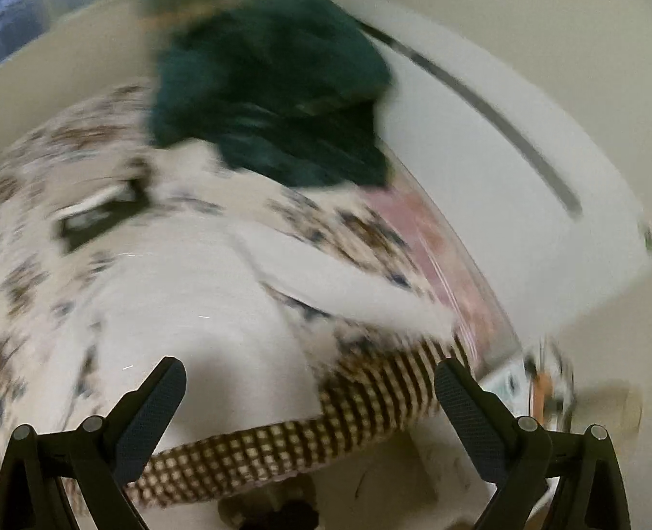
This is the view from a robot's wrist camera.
In this photo, of pixel (x=140, y=108) and pixel (x=564, y=231), the one closer to the camera is pixel (x=564, y=231).
The z-distance from the camera to pixel (x=530, y=129) is 445 millimetres.
The estimated depth of pixel (x=539, y=199) from the camera is 475 millimetres.
Looking through the camera, pixel (x=150, y=178) is about 660 millimetres away.
